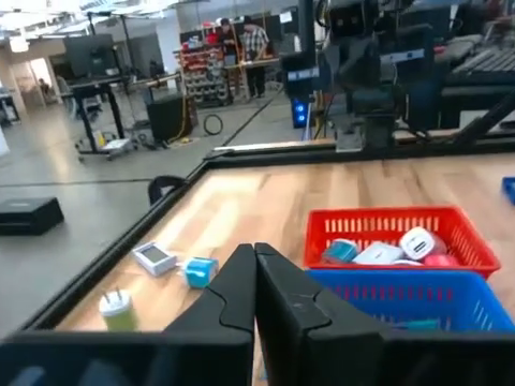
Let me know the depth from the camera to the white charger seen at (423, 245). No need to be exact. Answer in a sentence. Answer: The z-distance from the camera to the white charger seen at (423, 245) is 34 cm.
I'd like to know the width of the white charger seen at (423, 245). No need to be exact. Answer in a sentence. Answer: To fit around the white charger seen at (423, 245), the fingers should spread 4 cm.
